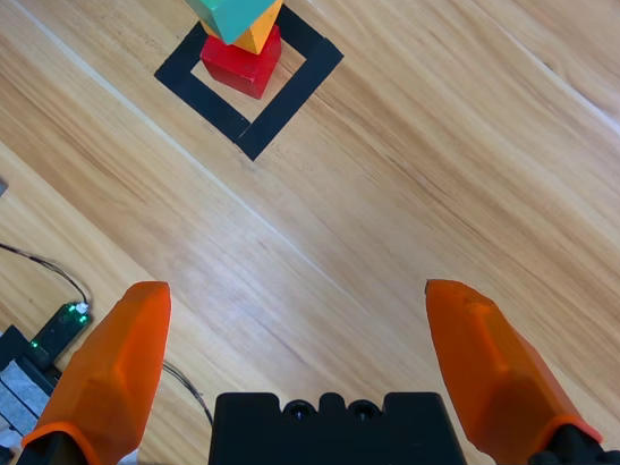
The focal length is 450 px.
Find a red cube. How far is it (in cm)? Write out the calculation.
Location: (237, 68)
Endpoints: (209, 36), (274, 66)
Size in the image = √((274 - 209)² + (66 - 36)²) = 72 px
Physical size ≈ 4.9 cm
Distance = focal length · physical size / size in the image = 450 · 4.9 / 72 = 30.6 cm
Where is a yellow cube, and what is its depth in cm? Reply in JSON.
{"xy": [254, 37], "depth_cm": 26.4}
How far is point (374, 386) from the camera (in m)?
0.34
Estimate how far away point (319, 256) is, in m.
0.34
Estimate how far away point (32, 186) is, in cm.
35.2
